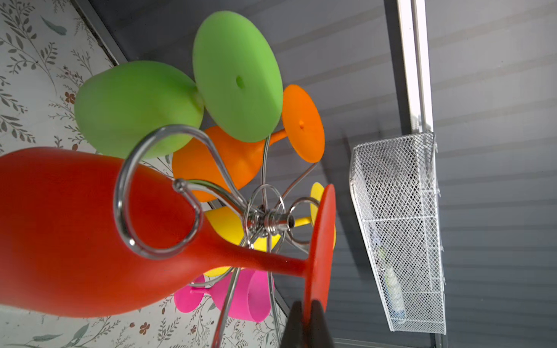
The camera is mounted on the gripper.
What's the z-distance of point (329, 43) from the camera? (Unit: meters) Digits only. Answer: 0.366
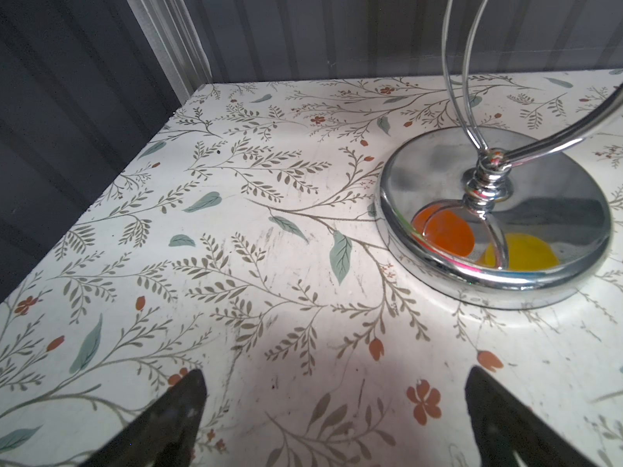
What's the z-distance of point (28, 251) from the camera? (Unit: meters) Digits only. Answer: 0.254
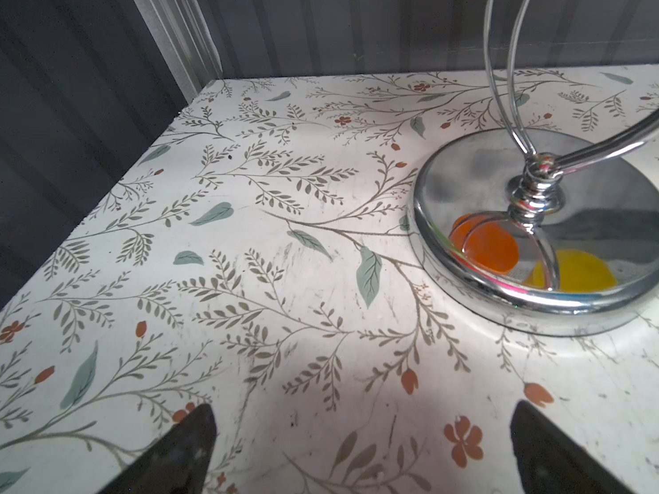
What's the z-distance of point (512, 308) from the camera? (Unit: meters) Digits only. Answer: 0.135
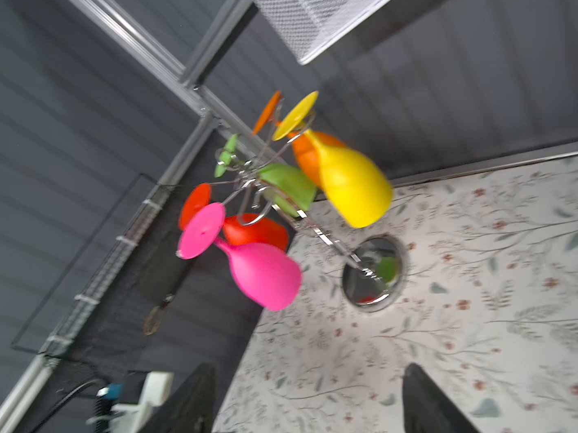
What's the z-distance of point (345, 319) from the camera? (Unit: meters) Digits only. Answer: 0.541
